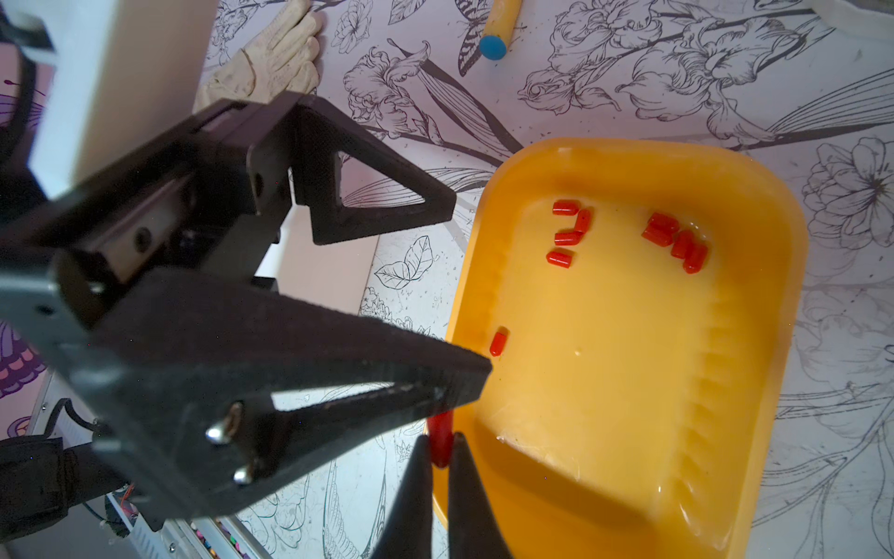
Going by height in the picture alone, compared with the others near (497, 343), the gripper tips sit lower.
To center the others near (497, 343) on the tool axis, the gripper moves 4.6 centimetres to the right and 7.3 centimetres down.
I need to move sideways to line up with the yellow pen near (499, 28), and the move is 5.0 centimetres to the right.
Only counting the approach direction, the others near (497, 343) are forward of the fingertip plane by 14.3 centimetres.
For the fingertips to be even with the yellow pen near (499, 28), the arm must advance 26.6 centimetres.
